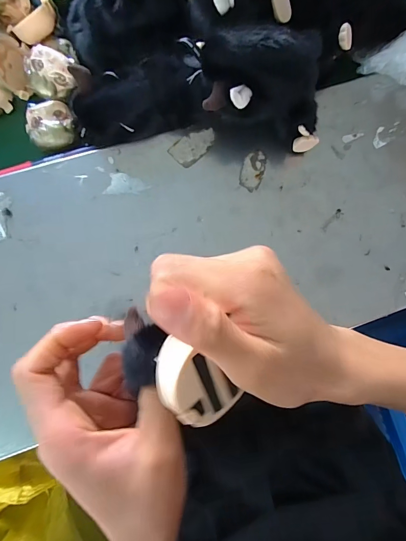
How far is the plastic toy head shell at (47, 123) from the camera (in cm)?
32.5
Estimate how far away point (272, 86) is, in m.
0.251
